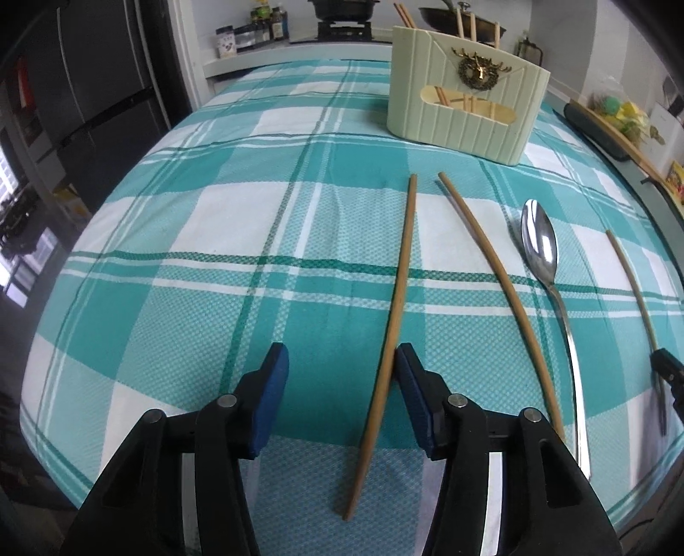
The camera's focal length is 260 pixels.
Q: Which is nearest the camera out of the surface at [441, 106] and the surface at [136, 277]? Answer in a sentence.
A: Of the surface at [441, 106] and the surface at [136, 277], the one in front from the camera's view is the surface at [136, 277].
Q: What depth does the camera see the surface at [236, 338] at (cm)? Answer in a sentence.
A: By my estimate, the surface at [236, 338] is 12.7 centimetres from the camera.
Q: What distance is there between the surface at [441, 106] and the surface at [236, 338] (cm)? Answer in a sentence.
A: The straight-line distance between the surface at [441, 106] and the surface at [236, 338] is 25.5 centimetres.
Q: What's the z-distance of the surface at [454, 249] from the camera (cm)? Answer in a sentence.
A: From where the picture was taken, the surface at [454, 249] is about 15.7 centimetres away.
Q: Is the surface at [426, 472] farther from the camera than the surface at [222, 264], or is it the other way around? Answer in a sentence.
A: Of the surface at [426, 472] and the surface at [222, 264], the more distant from the viewpoint is the surface at [222, 264].
